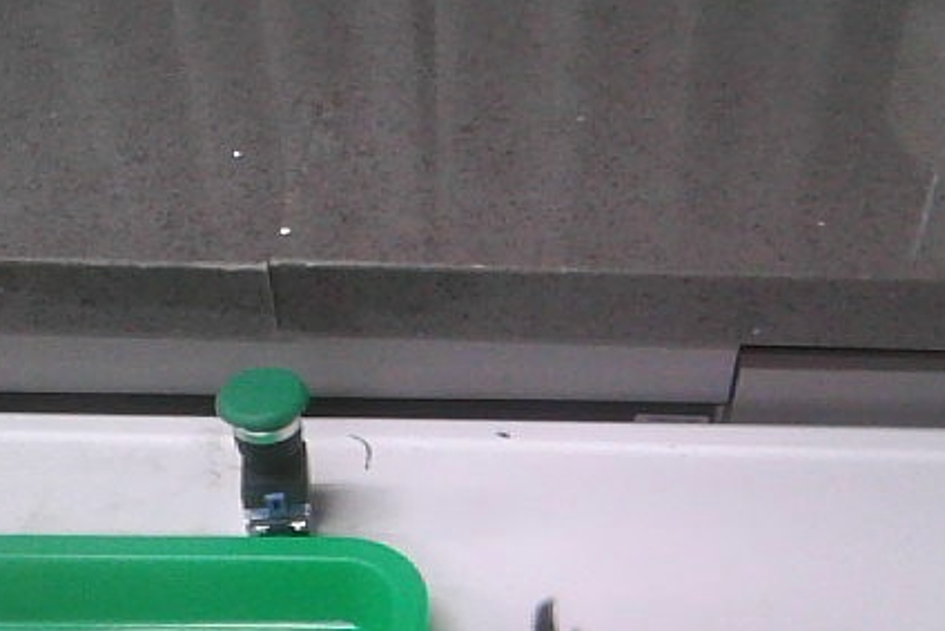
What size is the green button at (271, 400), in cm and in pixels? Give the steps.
Real size ~ 3.7 cm
Edge pixels: (217, 400), (308, 400)
Size in pixels = 308 - 217 = 91 px
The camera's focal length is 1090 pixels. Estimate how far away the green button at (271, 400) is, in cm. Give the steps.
Distance from the camera = focal length * real size / size in pixels = 1090 * 3.7 / 91 = 44.3 cm
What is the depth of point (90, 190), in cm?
54.5
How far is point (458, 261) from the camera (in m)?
0.505
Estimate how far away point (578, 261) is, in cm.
50.8
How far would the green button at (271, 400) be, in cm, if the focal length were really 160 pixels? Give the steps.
Distance from the camera = focal length * real size / size in pixels = 160 * 3.7 / 91 = 6.5 cm
